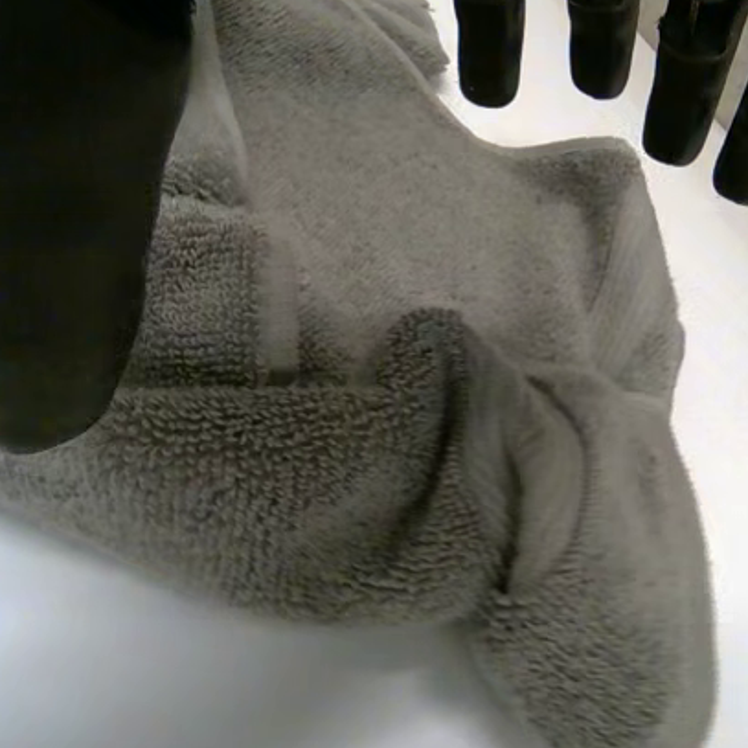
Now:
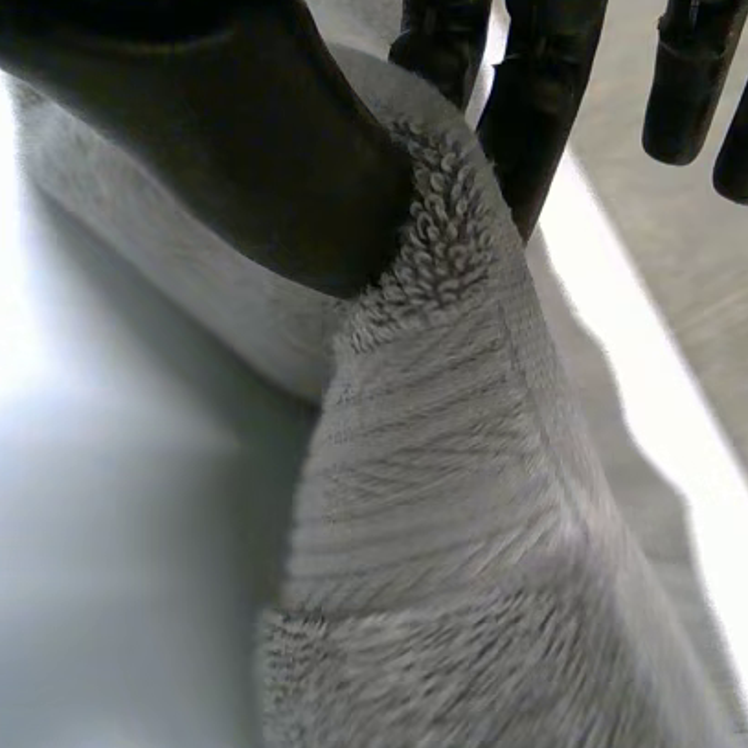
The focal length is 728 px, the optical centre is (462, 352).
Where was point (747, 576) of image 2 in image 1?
out of view
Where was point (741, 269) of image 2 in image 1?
out of view
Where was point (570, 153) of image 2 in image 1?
hidden
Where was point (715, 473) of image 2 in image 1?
out of view
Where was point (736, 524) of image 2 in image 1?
out of view
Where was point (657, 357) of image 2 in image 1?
out of view
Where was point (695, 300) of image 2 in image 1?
out of view
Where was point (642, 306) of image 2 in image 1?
out of view
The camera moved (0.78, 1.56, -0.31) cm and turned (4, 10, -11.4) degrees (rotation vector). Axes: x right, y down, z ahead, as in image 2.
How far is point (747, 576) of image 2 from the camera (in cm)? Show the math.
In image 1: out of view, so can't triangulate
Depth ≈ 52.9 cm
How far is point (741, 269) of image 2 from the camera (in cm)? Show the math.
In image 1: out of view, so can't triangulate
Depth ≈ 69.4 cm
